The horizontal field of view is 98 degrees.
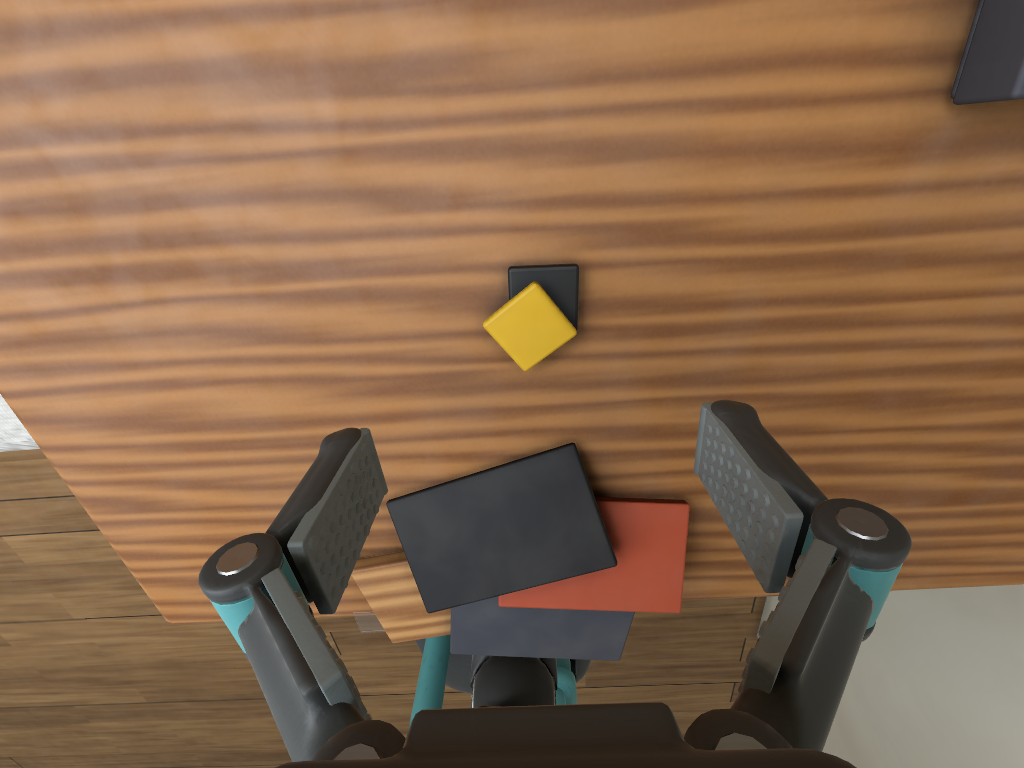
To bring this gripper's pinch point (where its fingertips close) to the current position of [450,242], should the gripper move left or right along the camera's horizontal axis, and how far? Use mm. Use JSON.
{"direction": "left", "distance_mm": 37}

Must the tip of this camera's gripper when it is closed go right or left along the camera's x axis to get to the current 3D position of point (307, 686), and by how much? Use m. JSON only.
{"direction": "left", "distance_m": 0.038}

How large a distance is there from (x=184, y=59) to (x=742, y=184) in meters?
0.244

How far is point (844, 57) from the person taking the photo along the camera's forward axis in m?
0.179

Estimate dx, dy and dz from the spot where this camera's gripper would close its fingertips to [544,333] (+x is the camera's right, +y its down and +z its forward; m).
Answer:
(0.010, -0.045, 0.090)

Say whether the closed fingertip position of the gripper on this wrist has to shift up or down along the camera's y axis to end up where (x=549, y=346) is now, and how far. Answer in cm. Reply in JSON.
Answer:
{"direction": "up", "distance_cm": 3.8}

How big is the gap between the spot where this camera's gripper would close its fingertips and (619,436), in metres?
0.145

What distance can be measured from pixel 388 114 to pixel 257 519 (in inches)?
10.52

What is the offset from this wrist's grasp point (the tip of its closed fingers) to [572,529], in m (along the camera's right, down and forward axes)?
(0.030, 0.069, 0.136)

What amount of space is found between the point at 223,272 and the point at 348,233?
70mm

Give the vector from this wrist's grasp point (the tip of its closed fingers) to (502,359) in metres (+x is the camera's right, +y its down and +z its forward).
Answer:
(-0.012, -0.033, 0.110)

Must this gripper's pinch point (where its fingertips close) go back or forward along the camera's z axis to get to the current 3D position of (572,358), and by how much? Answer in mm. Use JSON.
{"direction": "forward", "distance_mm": 109}

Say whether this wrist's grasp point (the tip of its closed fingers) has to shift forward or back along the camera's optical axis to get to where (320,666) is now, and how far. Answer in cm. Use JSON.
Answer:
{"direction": "back", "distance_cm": 6.4}

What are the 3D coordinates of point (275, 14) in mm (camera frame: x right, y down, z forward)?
(-94, -146, 176)

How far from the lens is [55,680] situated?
167.9 centimetres

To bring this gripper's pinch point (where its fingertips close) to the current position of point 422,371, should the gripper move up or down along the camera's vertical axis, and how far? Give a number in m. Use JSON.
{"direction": "up", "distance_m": 0.026}

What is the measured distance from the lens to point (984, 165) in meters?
0.196

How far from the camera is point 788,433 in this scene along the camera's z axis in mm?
264

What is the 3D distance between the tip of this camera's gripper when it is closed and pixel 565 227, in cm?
12.3

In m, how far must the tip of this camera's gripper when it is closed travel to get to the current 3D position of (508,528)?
0.159
